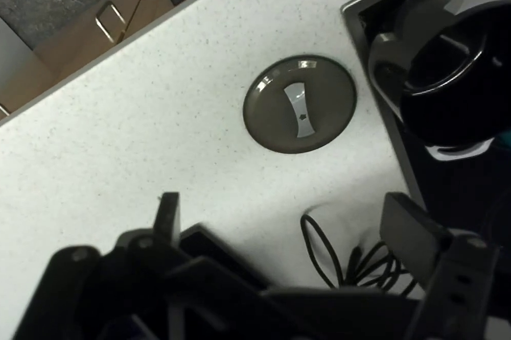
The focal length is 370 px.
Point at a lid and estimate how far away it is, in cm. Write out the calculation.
Position in the image: (322, 107)
Endpoints: (243, 113), (356, 94)
Apparent size = √((356 − 243)² + (113 − 94)²) = 115 px
Physical size ≈ 11.2 cm
Depth = focal length × physical size / apparent size = 370 × 11.2 / 115 = 36.0 cm
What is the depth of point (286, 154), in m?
0.415
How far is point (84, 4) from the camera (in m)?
1.182
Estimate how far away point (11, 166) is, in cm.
42.2
